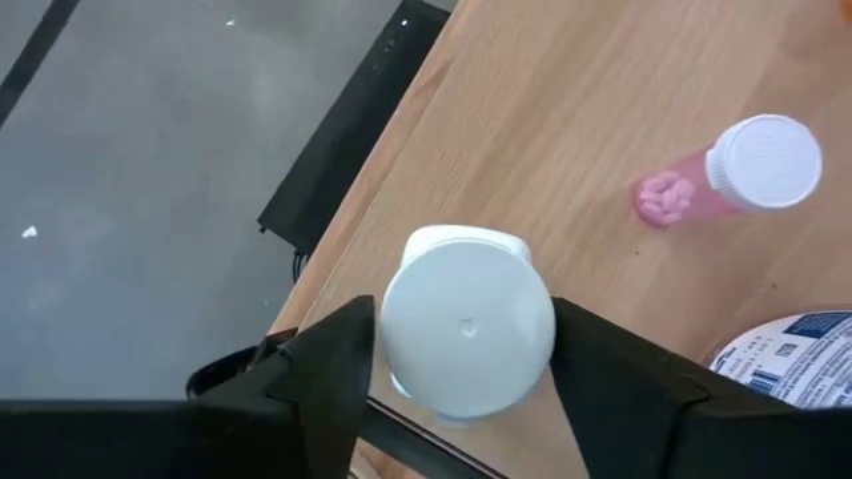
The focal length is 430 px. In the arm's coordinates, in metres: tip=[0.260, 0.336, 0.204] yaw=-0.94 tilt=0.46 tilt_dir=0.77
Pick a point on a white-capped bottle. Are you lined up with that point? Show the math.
White-capped bottle: at (466, 334)
Going straight down, the gripper lands at: (468, 318)
Gap right in the image ≈ 0.000 m
Gap up in the image ≈ -0.002 m
Image right, in the arm's axes = (cos(yaw), sin(yaw)) = (cos(-0.94), sin(-0.94)) = (0.590, -0.808)
Image up, in the arm's axes = (-sin(yaw), cos(yaw)) = (0.808, 0.590)
Move = gap right × image right + gap up × image up = 0.000 × (0.590, -0.808) + (-0.002) × (0.808, 0.590) = (-0.002, -0.001) m
New position = tip + move = (0.260, 0.336) + (-0.002, -0.001) = (0.258, 0.335) m
Length of the move = √((-0.002)² + (-0.001)²) = 0.002 m
Lined up (within 0.02 m)? 0.002 < 0.02, so yes
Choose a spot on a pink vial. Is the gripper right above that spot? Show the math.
Pink vial: at (726, 174)
Going straight down, the gripper lands at: (468, 318)
Gap right in the image ≈ 0.071 m
Gap up in the image ≈ 0.038 m
Image right, in the arm's axes = (cos(yaw), sin(yaw)) = (cos(-0.94), sin(-0.94)) = (0.590, -0.808)
Image up, in the arm's axes = (-sin(yaw), cos(yaw)) = (0.808, 0.590)
Move = gap right × image right + gap up × image up = 0.071 × (0.590, -0.808) + 0.038 × (0.808, 0.590) = (0.073, -0.035) m
New position = tip + move = (0.260, 0.336) + (0.073, -0.035) = (0.333, 0.301) m
Length of the move = √(0.073² + (-0.035)²) = 0.081 m
Lined up (within 0.02 m)? 0.081 ≥ 0.02, so no
